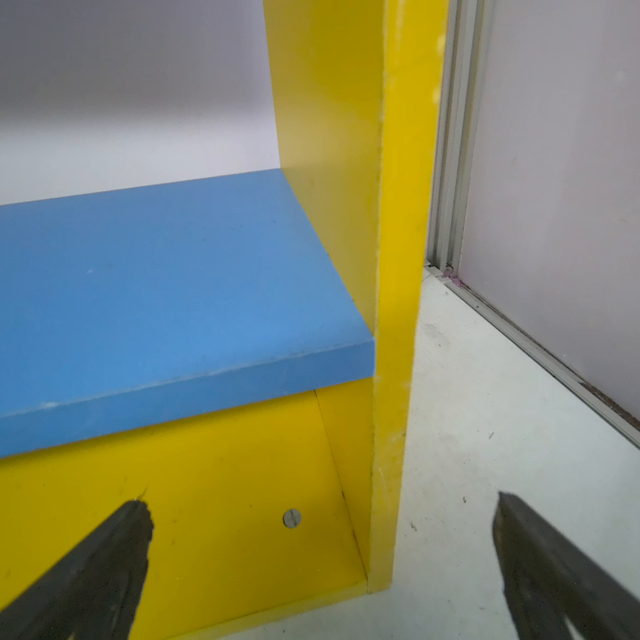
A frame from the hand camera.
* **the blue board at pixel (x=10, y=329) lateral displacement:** left 10.0 cm
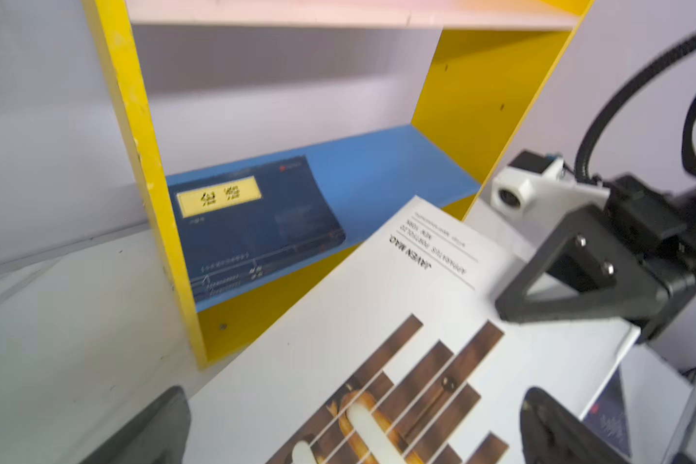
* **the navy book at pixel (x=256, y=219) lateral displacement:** left 11.6 cm
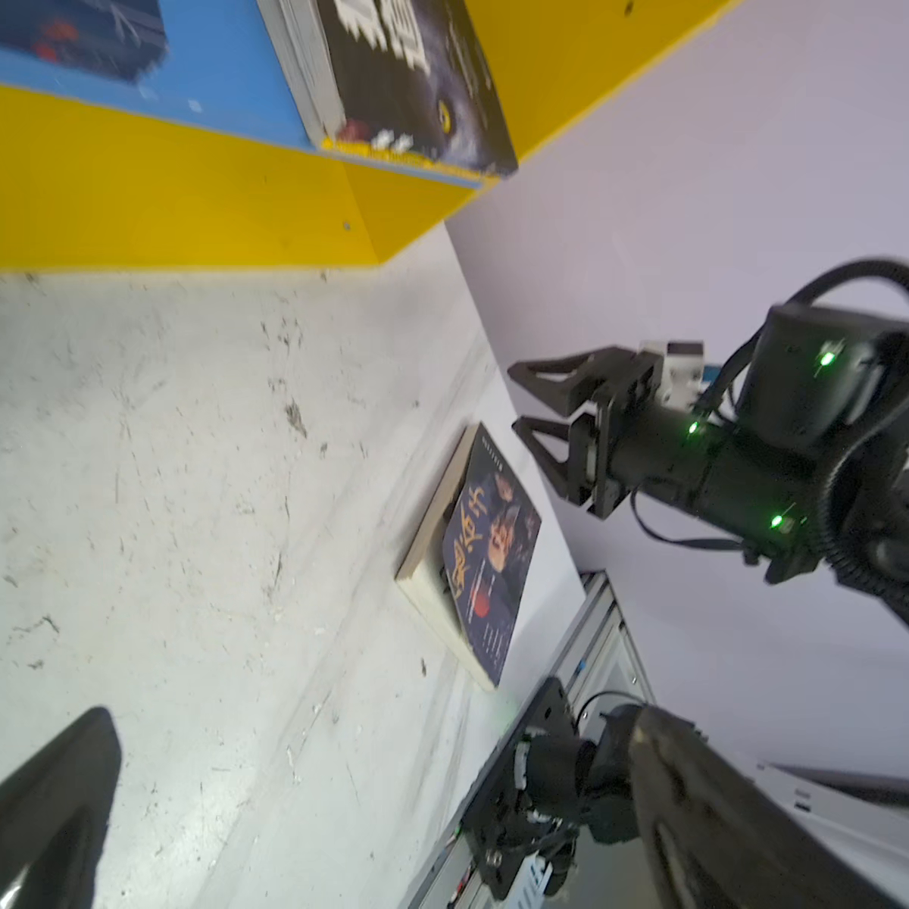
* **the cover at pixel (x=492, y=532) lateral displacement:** right 11.9 cm
